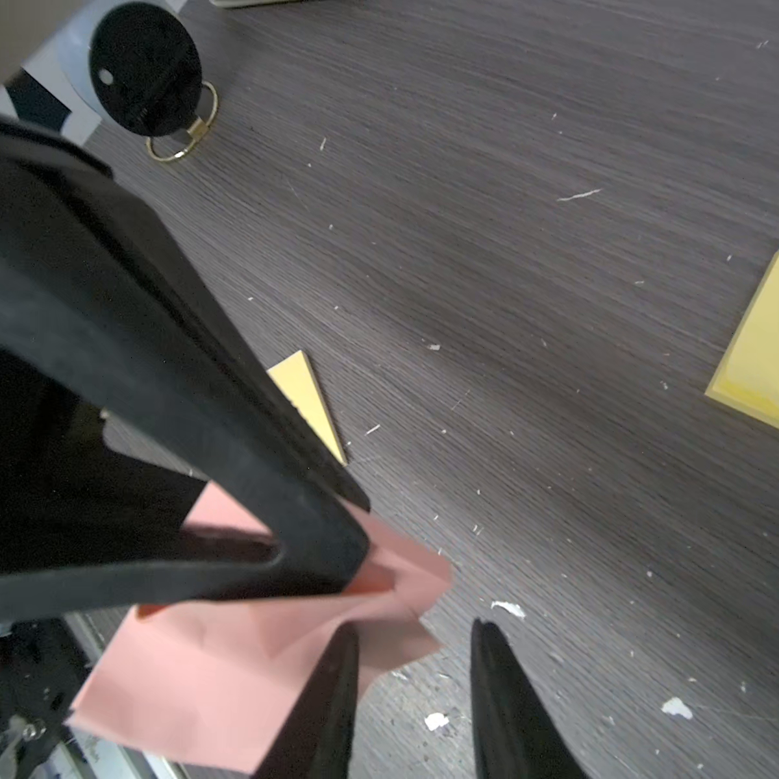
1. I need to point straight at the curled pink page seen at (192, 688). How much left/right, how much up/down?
4.8 centimeters left, 0.4 centimeters down
